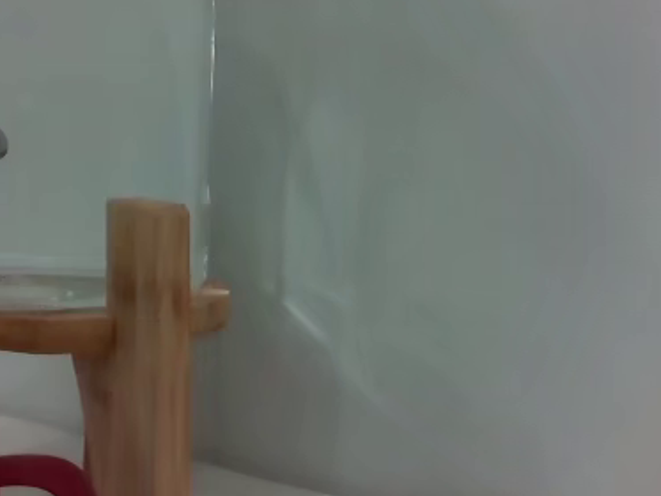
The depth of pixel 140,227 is 356mm.
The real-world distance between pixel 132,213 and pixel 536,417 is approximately 203mm.
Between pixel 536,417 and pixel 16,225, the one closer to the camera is pixel 16,225.
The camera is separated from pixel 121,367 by 372mm.
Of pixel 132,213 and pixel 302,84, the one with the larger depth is pixel 302,84.
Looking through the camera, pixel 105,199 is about 377mm away.
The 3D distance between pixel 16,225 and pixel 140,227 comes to 48mm.
